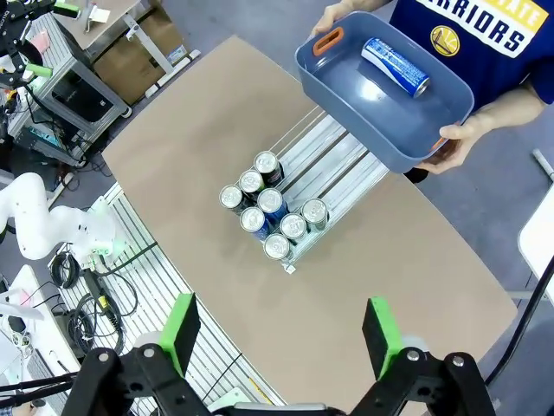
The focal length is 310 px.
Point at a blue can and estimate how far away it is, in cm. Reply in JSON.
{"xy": [272, 203], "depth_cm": 63.5}
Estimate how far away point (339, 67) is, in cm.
56.8
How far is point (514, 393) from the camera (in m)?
1.244
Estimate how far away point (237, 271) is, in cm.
76.5
